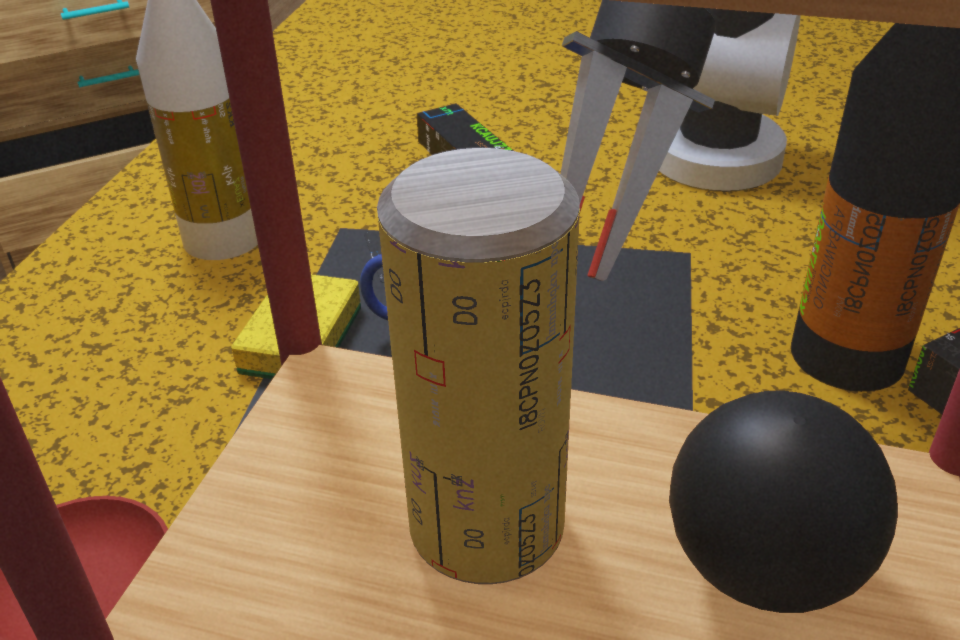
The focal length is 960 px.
Give the 3D distance separating the can at pixel [482, 355] and the ball at pixel [783, 501]. No need to be exact.
9 centimetres
Give the 3D distance separating the spot at pixel [850, 240] and the spot at pixel [874, 158]. No need to be exact.
6 centimetres
Give the 3D distance separating the spot at pixel [824, 290] and the spot at pixel [264, 575]. No need to be exact.
52 centimetres
Give the 3D distance separating the spot at pixel [796, 333] and the spot at pixel [105, 65]. No need to be exact.
150 centimetres
